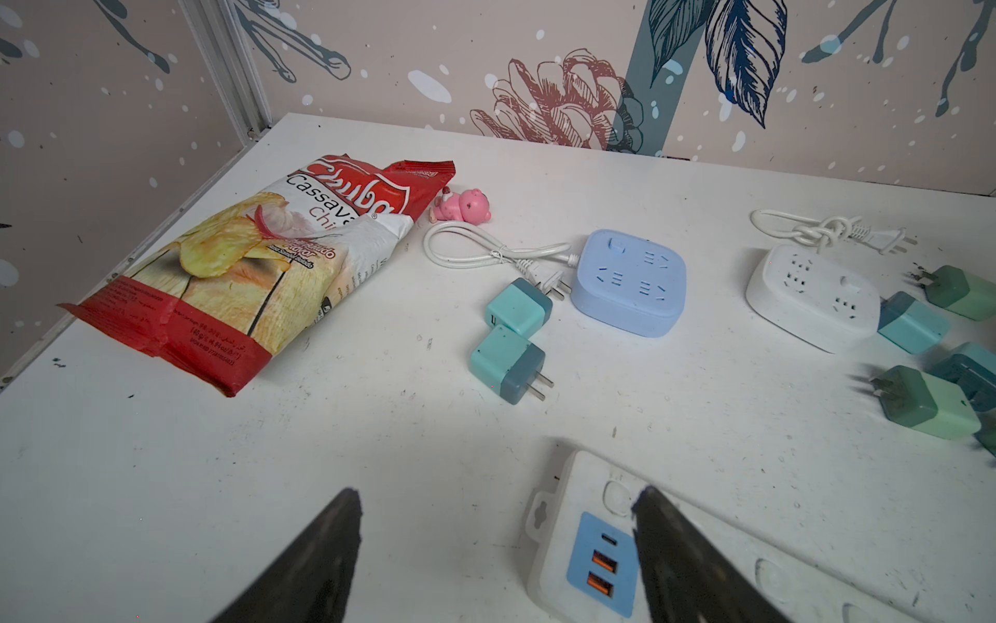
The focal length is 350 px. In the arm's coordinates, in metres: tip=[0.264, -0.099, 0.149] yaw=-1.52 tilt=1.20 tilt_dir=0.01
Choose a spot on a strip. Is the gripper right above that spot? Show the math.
Strip: at (593, 539)
Going straight down, the gripper lands at: (468, 577)
Gap right in the picture: about 0.066 m
Gap up in the picture: about 0.012 m
Picture right, in the arm's axes = (cos(yaw), sin(yaw)) = (cos(-1.52), sin(-1.52)) = (0.051, -0.999)
Picture up, in the arm's axes = (-sin(yaw), cos(yaw)) = (0.999, 0.051)
Move = gap right * picture right + gap up * picture up = 0.066 * (0.051, -0.999) + 0.012 * (0.999, 0.051) = (0.015, -0.065) m
New position = tip + move = (0.264, -0.099) + (0.015, -0.065) = (0.279, -0.164) m
Distance to move = sqrt(0.015^2 + (-0.065)^2) = 0.067 m
Lined up (within 0.02 m)? 0.067 >= 0.02, so no
